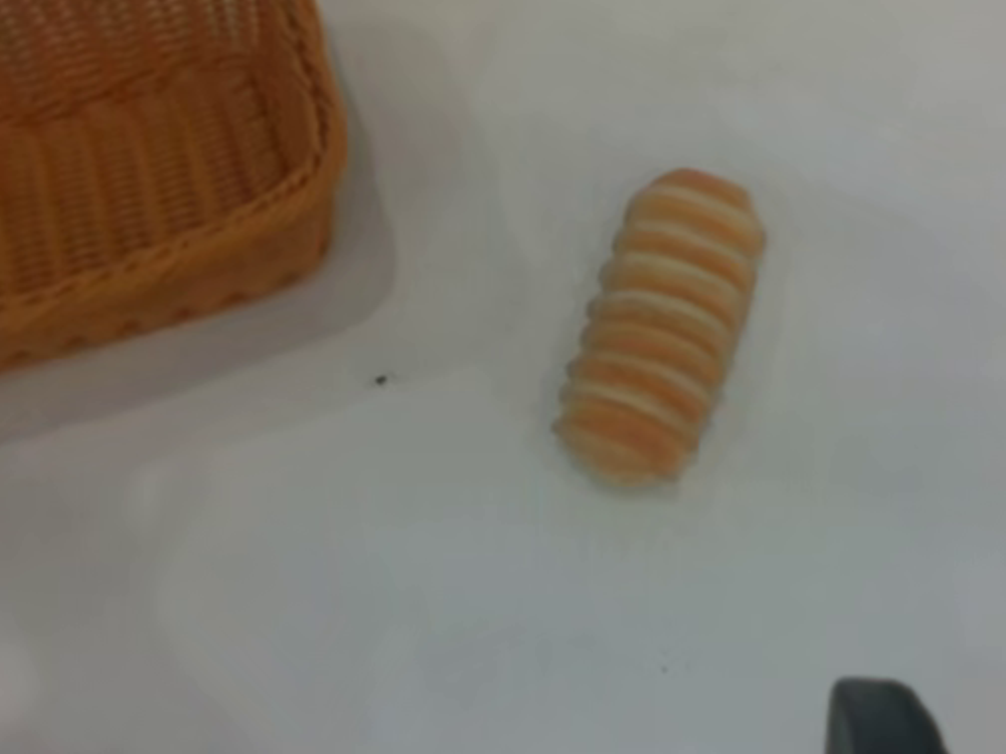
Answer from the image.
- How much distance separates the camera from the bread? (in cm)
- 49.6 centimeters
- how long is the thing, the bread
(in cm)
- 14.6 centimeters
- check: width of the bread < 3 centimeters? Yes or no?
- no
